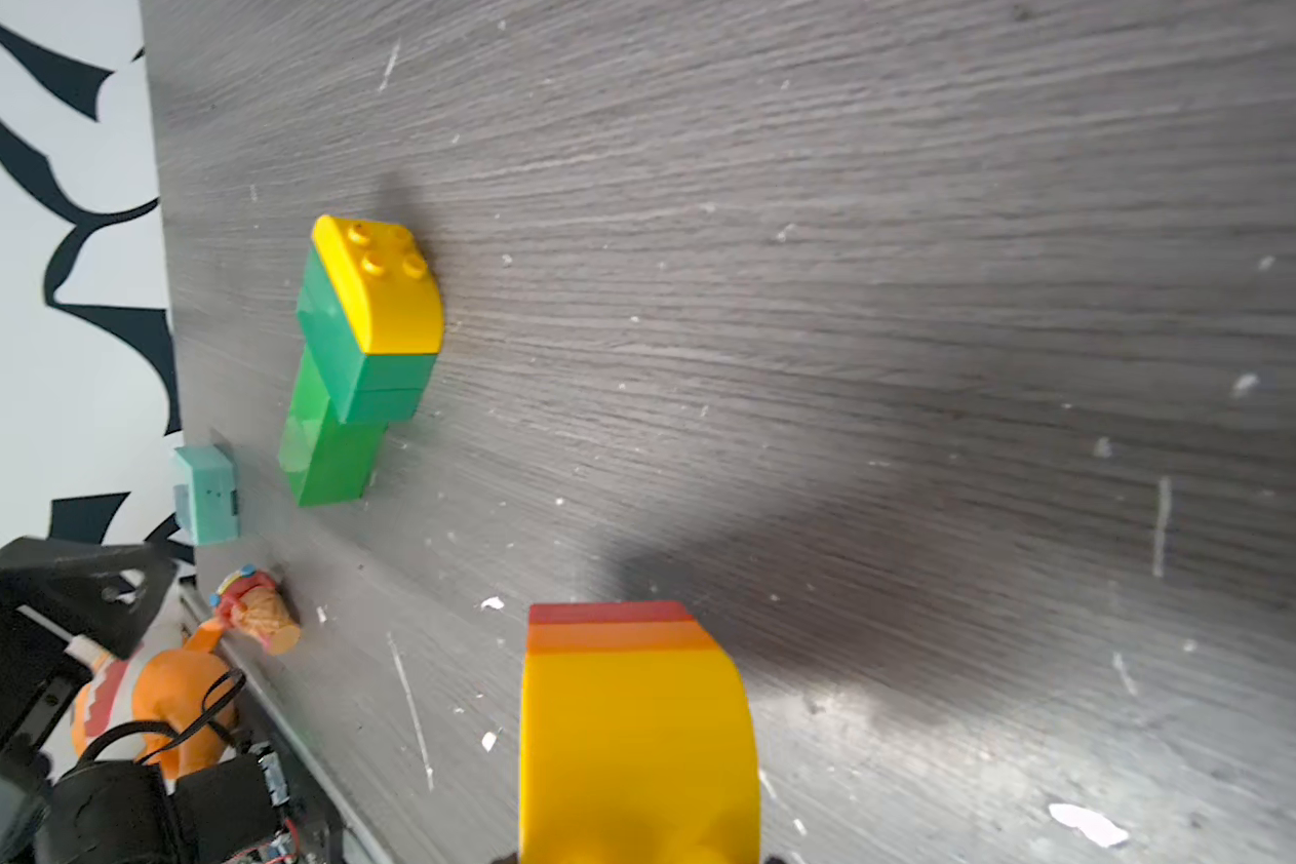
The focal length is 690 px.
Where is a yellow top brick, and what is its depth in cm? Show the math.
Location: (381, 275)
Endpoints: (340, 301), (426, 263)
Size in pixels = √((426 − 340)² + (301 − 263)²) = 94 px
True size ≈ 3.6 cm
Depth = focal length × true size ÷ size in pixels = 690 × 3.6 ÷ 94 = 26.4 cm
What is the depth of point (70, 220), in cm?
60.8
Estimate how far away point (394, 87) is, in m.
0.29
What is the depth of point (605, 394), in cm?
21.8
